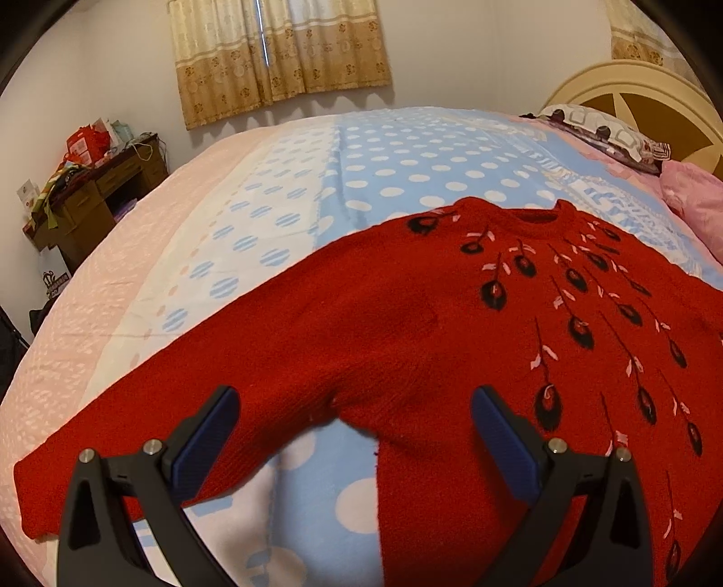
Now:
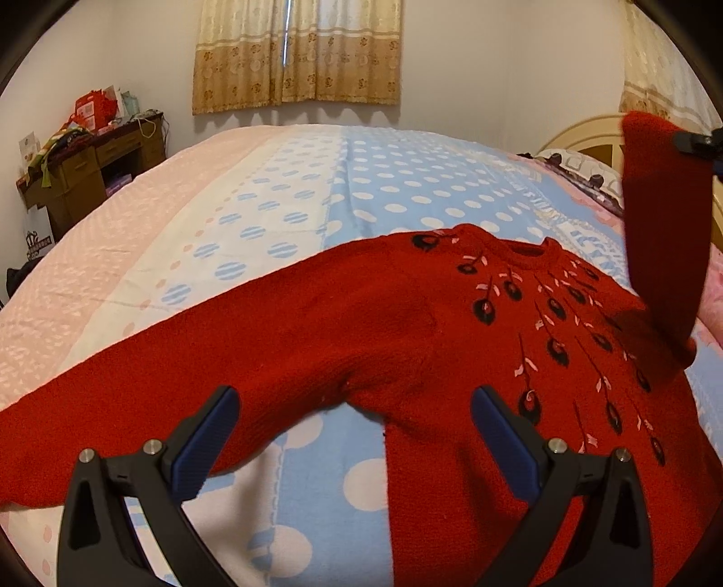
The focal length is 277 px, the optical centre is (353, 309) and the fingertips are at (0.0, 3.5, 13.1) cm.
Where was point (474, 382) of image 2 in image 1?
[482, 381]
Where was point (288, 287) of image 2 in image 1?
[280, 297]
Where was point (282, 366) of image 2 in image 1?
[272, 384]
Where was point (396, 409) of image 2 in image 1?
[389, 424]
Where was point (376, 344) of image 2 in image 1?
[365, 352]
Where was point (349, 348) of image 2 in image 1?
[340, 358]
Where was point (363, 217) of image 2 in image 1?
[357, 208]
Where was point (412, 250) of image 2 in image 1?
[409, 236]
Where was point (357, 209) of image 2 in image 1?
[350, 200]
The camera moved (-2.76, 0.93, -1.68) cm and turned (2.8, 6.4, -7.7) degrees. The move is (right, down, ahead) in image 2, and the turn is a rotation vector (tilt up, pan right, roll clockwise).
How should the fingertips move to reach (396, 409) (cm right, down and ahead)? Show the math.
Same point in image 1: (389, 424)
Lens distortion: small
Without the rotation = (389, 424) rotated by (-2.8, -6.4, 7.7) degrees = (342, 441)
Shift in x = 342 - 396 = -54 px
Pixels from centre = 342 - 353 = -11 px
Depth = (focal length * move right - pixels from centre * move ahead) / shift = (277 * (-2.76) - (-11) * (-1.68)) / (-54) = (-764.52 - 18.48) / (-54) = -783 / (-54) = 14.5 cm
Right of the camera: about 2.4 cm
Down from the camera: about 5.6 cm
Offset = (right, down, depth) - fingertips = (2.4, 5.6, 14.5) - (0.0, 3.5, 13.1) = (2.4, 2.1, 1.4) cm
Between the fingers? no
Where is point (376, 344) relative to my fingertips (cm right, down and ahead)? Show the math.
Same point in image 1: (365, 352)
Lens distortion: small
Without the rotation = (365, 352) rotated by (-2.8, -6.4, 7.7) degrees = (327, 365)
Shift in x = 327 - 376 = -49 px
Pixels from centre = 327 - 353 = -26 px
Depth = (focal length * move right - pixels from centre * move ahead) / shift = (277 * (-2.76) - (-26) * (-1.68)) / (-49) = (-764.52 - 43.68) / (-49) = -808.2 / (-49) = 16.5 cm
Right of the camera = (x - centre x) * depth / focal length = (376 - 353) * 16.5 / 277 = 1.4 cm
Down from the camera = (y - centre y) * depth / focal length = (344 - 309) * 16.5 / 277 = 2.1 cm
Offset = (right, down, depth) - fingertips = (1.4, 2.1, 16.5) - (0.0, 3.5, 13.1) = (1.4, -1.4, 3.4) cm
Between the fingers? no
